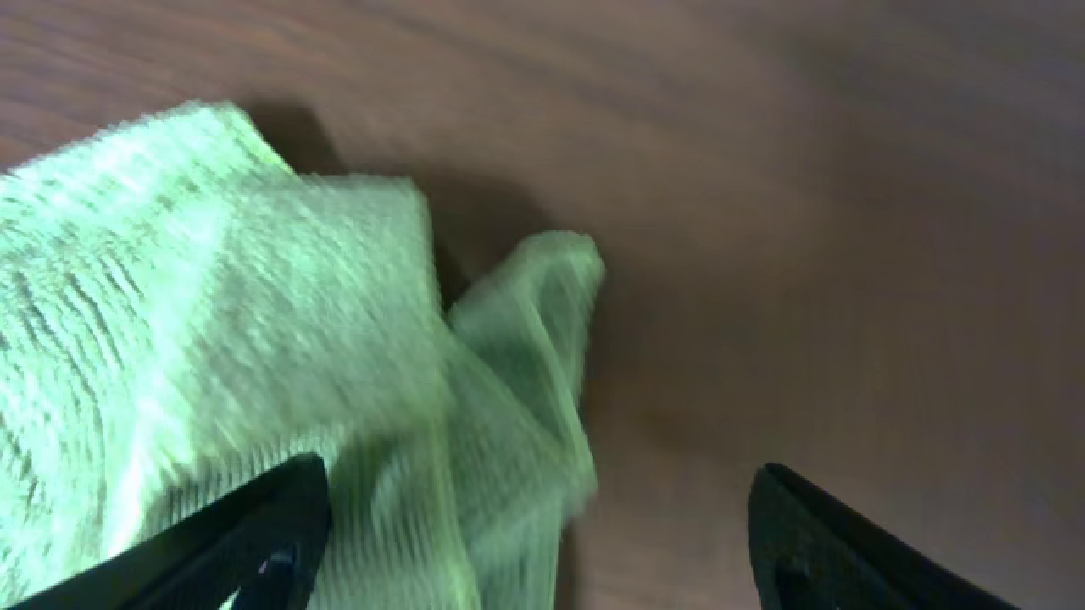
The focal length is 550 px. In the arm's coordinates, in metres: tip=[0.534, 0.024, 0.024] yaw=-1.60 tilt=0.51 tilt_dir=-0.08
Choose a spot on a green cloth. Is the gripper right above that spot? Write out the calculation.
Green cloth: at (231, 339)
Going straight down, the gripper lands at: (535, 493)
Gap right in the image ~ -0.054 m
Gap up in the image ~ 0.027 m
Image right, in the arm's axes = (cos(yaw), sin(yaw)) = (cos(-1.60), sin(-1.60)) = (-0.029, -1.000)
Image up, in the arm's axes = (-sin(yaw), cos(yaw)) = (1.000, -0.029)
Move = gap right * image right + gap up * image up = -0.054 * (-0.029, -1.000) + 0.027 * (1.000, -0.029) = (0.029, 0.053) m
Target = tip + move = (0.534, 0.024) + (0.029, 0.053) = (0.563, 0.077) m
Length of the move = sqrt(0.029**2 + 0.053**2) = 0.060 m
Lined up (within 0.02 m)? 0.060 >= 0.02, so no
